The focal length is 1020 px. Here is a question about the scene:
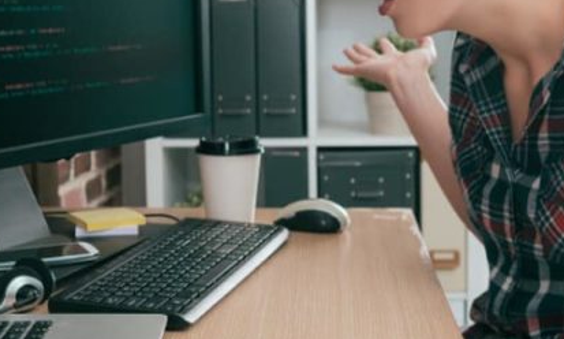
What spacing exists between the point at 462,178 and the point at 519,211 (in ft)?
0.50

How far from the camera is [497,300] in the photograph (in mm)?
1225

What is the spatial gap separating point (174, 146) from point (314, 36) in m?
0.46

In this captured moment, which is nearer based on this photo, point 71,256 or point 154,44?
point 71,256

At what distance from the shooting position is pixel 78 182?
2.23 m

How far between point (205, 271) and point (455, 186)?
48 cm

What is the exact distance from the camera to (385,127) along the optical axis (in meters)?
2.56

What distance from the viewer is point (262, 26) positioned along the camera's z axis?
2.45 m

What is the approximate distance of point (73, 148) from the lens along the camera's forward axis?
4.26 feet

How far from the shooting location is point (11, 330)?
0.91 meters

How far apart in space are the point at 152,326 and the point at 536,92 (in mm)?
512

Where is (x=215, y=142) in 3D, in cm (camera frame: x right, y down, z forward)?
(-10, -4, 149)

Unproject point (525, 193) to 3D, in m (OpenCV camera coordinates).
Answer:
(0.27, 0.03, 1.18)

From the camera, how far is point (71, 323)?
3.09 feet

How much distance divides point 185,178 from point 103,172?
35 centimetres

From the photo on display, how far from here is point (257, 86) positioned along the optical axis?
97.7 inches

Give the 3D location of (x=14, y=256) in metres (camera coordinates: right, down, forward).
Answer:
(-0.32, 0.10, 1.23)

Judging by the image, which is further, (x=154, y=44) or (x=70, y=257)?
(x=154, y=44)

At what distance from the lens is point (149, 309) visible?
1.00 meters

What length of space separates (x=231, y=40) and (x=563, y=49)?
141 centimetres
